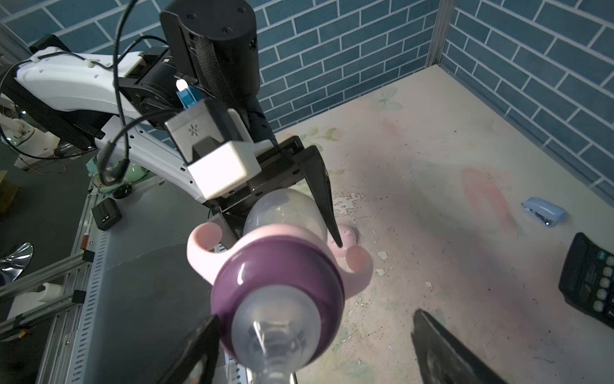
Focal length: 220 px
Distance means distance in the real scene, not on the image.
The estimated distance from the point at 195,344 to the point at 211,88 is 18cm.
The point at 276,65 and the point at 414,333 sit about 69cm from each other.
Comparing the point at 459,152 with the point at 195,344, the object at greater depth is the point at 459,152.
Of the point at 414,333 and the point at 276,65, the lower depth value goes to the point at 414,333.
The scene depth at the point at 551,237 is 44cm.
